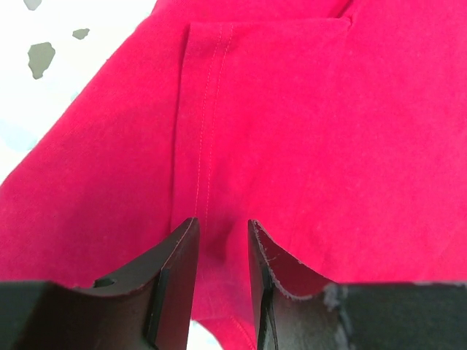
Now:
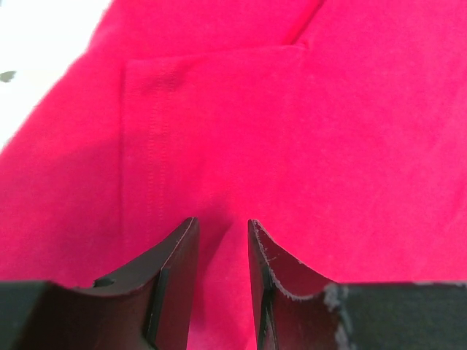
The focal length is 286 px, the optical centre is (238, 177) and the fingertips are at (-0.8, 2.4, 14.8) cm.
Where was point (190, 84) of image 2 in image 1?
[243, 51]
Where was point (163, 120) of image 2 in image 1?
[216, 82]
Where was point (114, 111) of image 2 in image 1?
[175, 70]
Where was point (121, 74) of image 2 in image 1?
[183, 35]
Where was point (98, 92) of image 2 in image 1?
[163, 49]
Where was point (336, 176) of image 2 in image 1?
[366, 152]
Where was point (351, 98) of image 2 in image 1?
[387, 75]
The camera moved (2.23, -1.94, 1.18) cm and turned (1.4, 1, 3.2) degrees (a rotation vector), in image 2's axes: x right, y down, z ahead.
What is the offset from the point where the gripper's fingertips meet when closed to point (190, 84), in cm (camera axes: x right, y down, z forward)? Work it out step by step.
Same point in image 1: (243, 51)
Lens distortion: small
Corrected for the turn = (243, 51) rotated by (-1.4, -1, -3.2) degrees = (231, 59)
Shift in x = 231 − 190 = 41 px
Pixels from centre = 231 − 238 = -7 px
Depth = (focal length × move right − pixels from centre × move ahead) ÷ shift = (286 × 2.23 − (-7) × 1.18) ÷ 41 = (637.78 − (-8.26)) ÷ 41 = 646.04 ÷ 41 = 15.8 cm
Right of the camera = (x − centre x) × depth ÷ focal length = (190 − 238) × 15.8 ÷ 286 = -2.7 cm
Down from the camera = (y − centre y) × depth ÷ focal length = (84 − 177) × 15.8 ÷ 286 = -5.1 cm
Offset = (right, down, depth) − fingertips = (-2.7, -5.1, 15.8) − (-0.8, 2.4, 14.8) = (-1.9, -7.5, 1.0) cm
Would the fingertips close on that exact spot? no
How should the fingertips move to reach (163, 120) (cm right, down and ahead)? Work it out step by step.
Same point in image 1: (216, 82)
Lens distortion: small
Corrected for the turn = (216, 82) rotated by (-1.4, -1, -3.2) degrees = (206, 91)
Shift in x = 206 − 163 = 43 px
Pixels from centre = 206 − 238 = -32 px
Depth = (focal length × move right − pixels from centre × move ahead) ÷ shift = (286 × 2.23 − (-32) × 1.18) ÷ 43 = (637.78 − (-37.76)) ÷ 43 = 675.54 ÷ 43 = 15.7 cm
Right of the camera = (x − centre x) × depth ÷ focal length = (163 − 238) × 15.7 ÷ 286 = -4.1 cm
Down from the camera = (y − centre y) × depth ÷ focal length = (120 − 177) × 15.7 ÷ 286 = -3.1 cm
Offset = (right, down, depth) − fingertips = (-4.1, -3.1, 15.7) − (-0.8, 2.4, 14.8) = (-3.3, -5.5, 0.9) cm
Would the fingertips close on that exact spot? no
